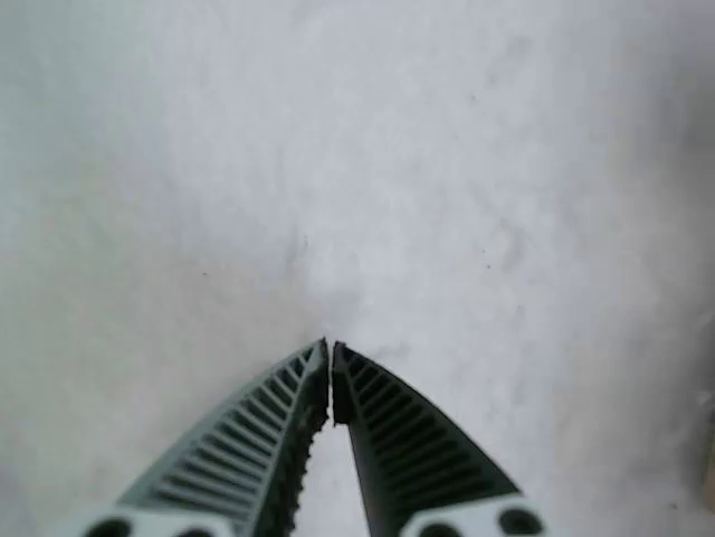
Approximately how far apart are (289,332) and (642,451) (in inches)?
4.13

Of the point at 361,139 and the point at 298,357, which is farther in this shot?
the point at 361,139

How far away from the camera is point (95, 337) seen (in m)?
0.148

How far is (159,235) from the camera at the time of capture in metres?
0.146

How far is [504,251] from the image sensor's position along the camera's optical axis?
0.142 meters

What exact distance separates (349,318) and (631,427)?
0.085 m

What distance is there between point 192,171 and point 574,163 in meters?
0.108

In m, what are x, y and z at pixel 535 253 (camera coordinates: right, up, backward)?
(0.050, 0.004, -0.142)

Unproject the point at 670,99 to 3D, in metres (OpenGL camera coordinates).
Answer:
(0.086, 0.047, -0.139)

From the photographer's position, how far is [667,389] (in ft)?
0.464

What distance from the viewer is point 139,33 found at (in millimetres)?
144

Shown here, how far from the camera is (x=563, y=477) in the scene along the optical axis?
14.3 centimetres

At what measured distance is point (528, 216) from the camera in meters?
0.141

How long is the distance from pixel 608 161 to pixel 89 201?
0.483ft

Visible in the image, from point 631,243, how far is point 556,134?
0.037 metres

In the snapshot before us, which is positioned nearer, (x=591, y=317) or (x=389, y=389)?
(x=389, y=389)

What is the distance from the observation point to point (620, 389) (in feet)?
0.466

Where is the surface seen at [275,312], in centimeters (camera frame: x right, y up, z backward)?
(-2.4, -1.3, -14.6)

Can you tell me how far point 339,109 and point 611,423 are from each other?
0.117 metres

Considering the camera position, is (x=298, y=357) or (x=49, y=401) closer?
(x=298, y=357)

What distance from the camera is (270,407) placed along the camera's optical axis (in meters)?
0.104
